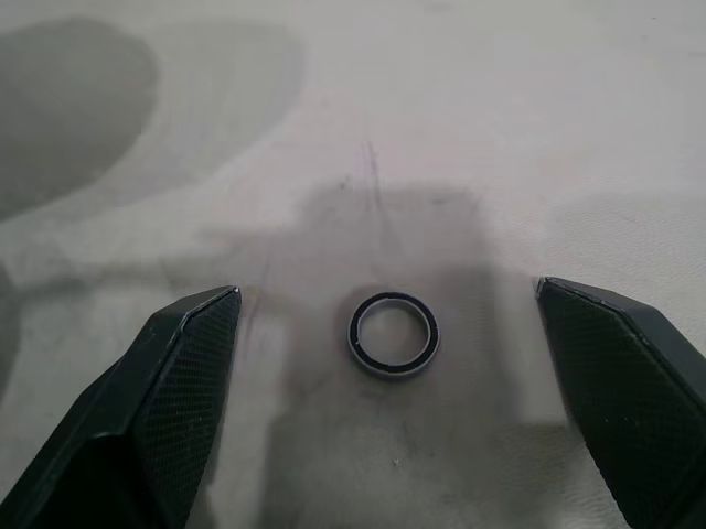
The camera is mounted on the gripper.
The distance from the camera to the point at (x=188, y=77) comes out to 15.8cm.
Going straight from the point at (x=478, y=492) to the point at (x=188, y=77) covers 15.9cm.
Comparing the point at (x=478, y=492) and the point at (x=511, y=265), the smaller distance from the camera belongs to the point at (x=478, y=492).
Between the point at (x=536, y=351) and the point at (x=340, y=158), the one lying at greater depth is the point at (x=340, y=158).
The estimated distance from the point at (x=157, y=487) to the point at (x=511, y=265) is 9.0cm.
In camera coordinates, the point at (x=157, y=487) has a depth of 6.2cm.
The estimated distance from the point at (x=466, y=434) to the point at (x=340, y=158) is 8.5cm.
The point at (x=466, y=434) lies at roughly 9.0cm from the camera.
